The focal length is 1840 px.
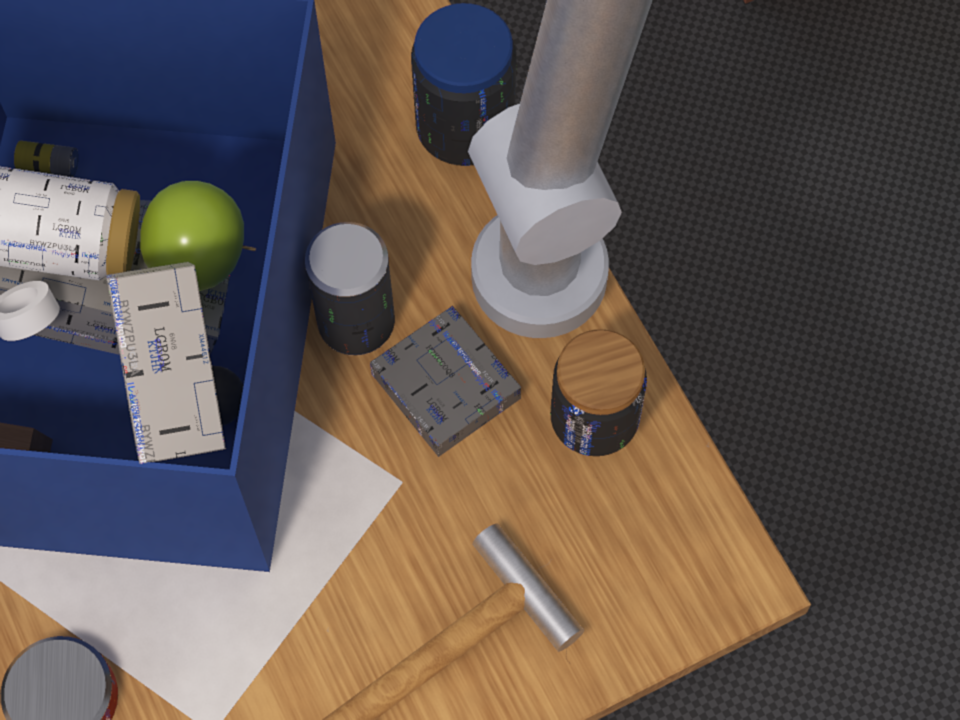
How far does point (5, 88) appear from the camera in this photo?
160.3 centimetres

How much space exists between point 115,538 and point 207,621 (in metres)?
0.099

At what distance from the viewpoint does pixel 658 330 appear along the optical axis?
2.278 metres

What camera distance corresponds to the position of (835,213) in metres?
2.343

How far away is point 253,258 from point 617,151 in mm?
896

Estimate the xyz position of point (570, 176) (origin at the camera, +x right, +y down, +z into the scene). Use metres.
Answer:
(0.067, -0.136, 1.364)

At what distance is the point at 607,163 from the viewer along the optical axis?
237.5cm

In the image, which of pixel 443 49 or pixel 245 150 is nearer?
pixel 443 49

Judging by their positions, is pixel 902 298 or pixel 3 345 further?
pixel 902 298

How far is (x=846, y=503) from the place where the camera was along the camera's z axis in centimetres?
218.4

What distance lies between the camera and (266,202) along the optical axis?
5.286 ft

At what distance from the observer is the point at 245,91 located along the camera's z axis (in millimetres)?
1568

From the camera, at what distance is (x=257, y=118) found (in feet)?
5.270

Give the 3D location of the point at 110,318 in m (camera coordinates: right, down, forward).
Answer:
(-0.285, -0.032, 1.422)

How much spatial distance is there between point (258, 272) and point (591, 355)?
0.319 metres

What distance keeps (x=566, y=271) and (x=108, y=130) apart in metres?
0.443

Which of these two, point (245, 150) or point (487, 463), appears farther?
point (245, 150)
